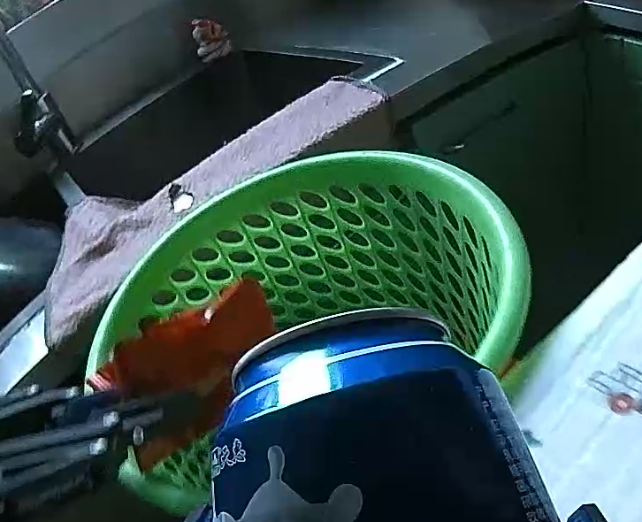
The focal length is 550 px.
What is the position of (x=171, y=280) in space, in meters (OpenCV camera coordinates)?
(-0.111, 0.012, 0.393)

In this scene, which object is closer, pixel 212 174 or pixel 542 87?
pixel 212 174

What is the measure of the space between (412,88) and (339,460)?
0.499 meters

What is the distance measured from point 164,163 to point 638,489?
0.796m

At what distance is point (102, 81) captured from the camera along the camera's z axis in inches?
32.07

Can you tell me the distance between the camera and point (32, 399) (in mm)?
227

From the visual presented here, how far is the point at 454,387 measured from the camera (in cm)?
9.7

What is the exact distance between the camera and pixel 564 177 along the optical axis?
2.411ft

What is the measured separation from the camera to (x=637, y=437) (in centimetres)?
18.7

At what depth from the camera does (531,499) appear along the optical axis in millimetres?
88

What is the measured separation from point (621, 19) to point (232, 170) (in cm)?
53.7

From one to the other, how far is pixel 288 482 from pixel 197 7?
0.935m

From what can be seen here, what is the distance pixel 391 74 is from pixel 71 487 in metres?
0.517

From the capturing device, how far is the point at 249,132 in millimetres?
547

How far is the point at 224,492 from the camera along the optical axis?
0.098 metres

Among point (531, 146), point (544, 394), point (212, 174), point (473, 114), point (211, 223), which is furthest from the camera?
point (531, 146)

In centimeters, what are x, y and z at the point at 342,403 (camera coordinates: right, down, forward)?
(0.4, 2.5, 9.4)

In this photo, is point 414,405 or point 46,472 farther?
point 46,472

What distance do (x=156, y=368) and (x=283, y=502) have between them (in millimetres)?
156

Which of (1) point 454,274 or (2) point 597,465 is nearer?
(2) point 597,465

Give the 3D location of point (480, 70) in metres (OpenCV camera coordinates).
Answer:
(0.172, -0.223, 0.578)

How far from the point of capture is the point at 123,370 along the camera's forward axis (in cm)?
23.2

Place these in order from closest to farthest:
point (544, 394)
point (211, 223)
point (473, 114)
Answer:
point (544, 394) → point (211, 223) → point (473, 114)
